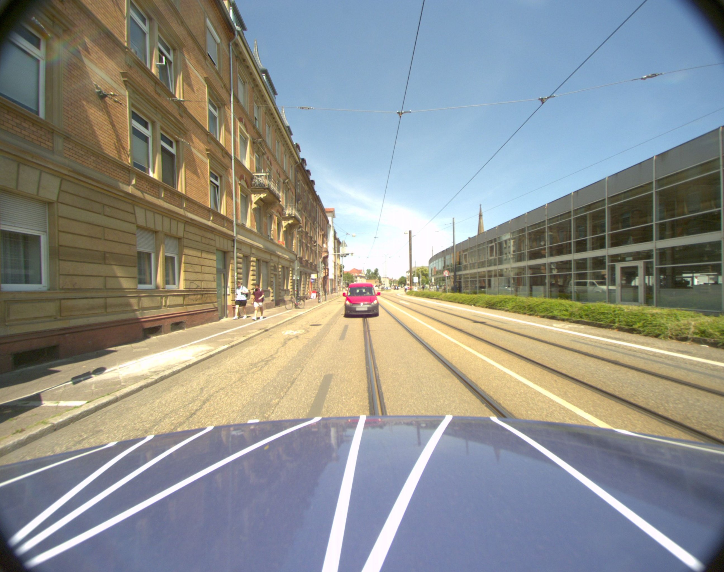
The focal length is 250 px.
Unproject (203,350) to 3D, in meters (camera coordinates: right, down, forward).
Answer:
(-4.41, 1.69, 6.99)

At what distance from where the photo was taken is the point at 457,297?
22447mm

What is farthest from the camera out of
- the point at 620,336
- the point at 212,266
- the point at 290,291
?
the point at 290,291

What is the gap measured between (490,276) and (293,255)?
70.7 ft

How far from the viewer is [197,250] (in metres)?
10.2

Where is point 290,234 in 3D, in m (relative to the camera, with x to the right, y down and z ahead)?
(-6.80, -5.04, 23.56)

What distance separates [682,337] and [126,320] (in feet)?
48.8

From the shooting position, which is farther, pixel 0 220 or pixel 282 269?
pixel 282 269

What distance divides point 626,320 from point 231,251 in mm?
16126

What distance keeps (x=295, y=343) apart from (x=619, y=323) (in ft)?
34.3

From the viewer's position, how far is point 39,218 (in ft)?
17.5

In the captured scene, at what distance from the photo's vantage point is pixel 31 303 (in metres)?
5.03

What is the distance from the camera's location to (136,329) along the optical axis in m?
7.33

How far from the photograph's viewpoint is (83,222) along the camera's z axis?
6.02 m

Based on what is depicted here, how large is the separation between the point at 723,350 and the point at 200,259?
15.7 m

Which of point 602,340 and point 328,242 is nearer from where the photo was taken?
point 602,340

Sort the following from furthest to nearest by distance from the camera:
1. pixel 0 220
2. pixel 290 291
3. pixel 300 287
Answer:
1. pixel 300 287
2. pixel 290 291
3. pixel 0 220

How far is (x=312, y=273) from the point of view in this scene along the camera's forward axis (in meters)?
34.4

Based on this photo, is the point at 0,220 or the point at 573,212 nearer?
the point at 0,220

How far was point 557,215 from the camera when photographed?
1705 centimetres

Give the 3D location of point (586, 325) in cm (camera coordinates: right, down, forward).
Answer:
(814, 133, 928)

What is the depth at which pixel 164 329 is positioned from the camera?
27.4ft

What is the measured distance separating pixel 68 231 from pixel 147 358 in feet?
10.9
